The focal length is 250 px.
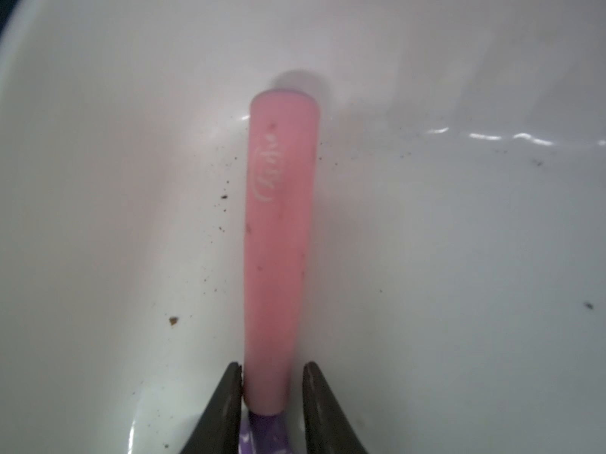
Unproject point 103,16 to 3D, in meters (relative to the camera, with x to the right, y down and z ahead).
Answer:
(-0.051, -0.050, 0.060)

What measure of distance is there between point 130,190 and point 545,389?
152 mm

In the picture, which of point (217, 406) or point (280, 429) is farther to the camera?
point (280, 429)

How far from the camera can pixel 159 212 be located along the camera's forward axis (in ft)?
0.323

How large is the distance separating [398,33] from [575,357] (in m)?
0.108

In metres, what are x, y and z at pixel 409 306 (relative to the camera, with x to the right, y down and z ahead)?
(0.038, 0.027, 0.095)

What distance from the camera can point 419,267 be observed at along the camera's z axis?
96 mm

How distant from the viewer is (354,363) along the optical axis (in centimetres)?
9.5

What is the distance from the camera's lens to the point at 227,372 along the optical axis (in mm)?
83

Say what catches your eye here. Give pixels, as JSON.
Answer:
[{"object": "pink handle", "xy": [279, 235]}]

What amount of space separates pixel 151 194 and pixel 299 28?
0.076 meters

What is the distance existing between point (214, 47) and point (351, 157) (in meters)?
0.059

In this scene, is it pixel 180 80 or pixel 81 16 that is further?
pixel 180 80

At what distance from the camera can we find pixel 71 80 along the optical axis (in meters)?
0.062

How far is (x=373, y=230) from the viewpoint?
3.91 inches

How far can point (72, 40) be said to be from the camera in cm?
5.9

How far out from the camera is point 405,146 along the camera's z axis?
10.1cm

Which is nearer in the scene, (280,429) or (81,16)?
(81,16)
